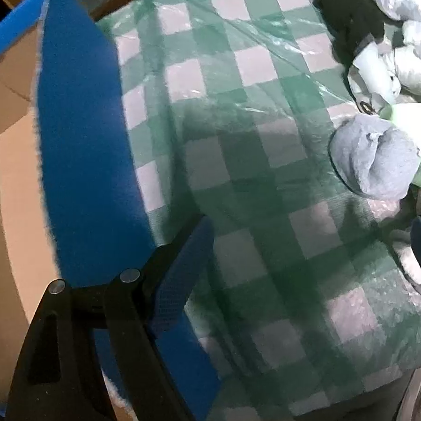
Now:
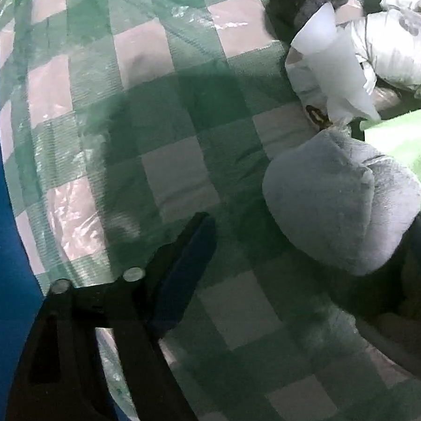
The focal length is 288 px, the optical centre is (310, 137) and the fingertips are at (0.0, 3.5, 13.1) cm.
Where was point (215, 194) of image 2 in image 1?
[304, 152]
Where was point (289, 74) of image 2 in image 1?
[350, 82]
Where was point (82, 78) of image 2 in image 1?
[212, 76]
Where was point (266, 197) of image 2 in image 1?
[331, 154]
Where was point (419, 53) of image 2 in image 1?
out of view
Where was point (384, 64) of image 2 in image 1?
[405, 77]
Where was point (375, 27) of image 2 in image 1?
[399, 56]
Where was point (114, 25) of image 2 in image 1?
[232, 45]
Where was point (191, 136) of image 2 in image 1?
[289, 117]
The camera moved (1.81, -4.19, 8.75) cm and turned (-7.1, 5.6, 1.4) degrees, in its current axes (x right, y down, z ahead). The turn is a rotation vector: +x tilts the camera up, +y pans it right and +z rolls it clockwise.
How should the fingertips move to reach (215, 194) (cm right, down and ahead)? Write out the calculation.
Match in image 1: (304, 152)
Lens distortion: small
Corrected for the turn = (304, 152) rotated by (7.1, -5.6, -1.4) degrees = (276, 117)
Disparity in y = 117 − 194 = -77 px
Pixels from centre = 117 − 137 = -20 px
Depth = (focal length × move down − pixels from centre × move ahead) / disparity = (288 × (-4.19) − (-20) × 8.75) / (-77) = (-1206.72 − (-175)) / (-77) = -1031.72 / (-77) = 13.4 cm
Right of the camera ≈ -4.7 cm
Down from the camera ≈ 2.8 cm
Offset = (right, down, depth) − fingertips = (-4.7, 2.8, 13.4) − (0.0, 3.5, 13.1) = (-4.7, -0.7, 0.3) cm
Is that point where the fingertips would close? maybe
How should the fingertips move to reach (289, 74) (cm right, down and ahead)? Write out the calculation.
Match in image 1: (350, 82)
Lens distortion: small
Corrected for the turn = (350, 82) rotated by (7.1, -5.6, -1.4) degrees = (321, 44)
Disparity in x = 321 − 289 = 32 px
Pixels from centre = 321 − 310 = 11 px
Depth = (focal length × move right − pixels from centre × move ahead) / disparity = (288 × 1.81 − 11 × 8.75) / 32 = (521.28 − 96.25) / 32 = 425.03 / 32 = 13.3 cm
Right of the camera = (x − centre x) × depth / focal length = (289 − 310) × 13.3 / 288 = -1.0 cm
Down from the camera = (y − centre y) × depth / focal length = (74 − 137) × 13.3 / 288 = -2.9 cm
Offset = (right, down, depth) − fingertips = (-1.0, -2.9, 13.3) − (0.0, 3.5, 13.1) = (-1.0, -6.4, 0.2) cm
Is that point where the fingertips would close? no
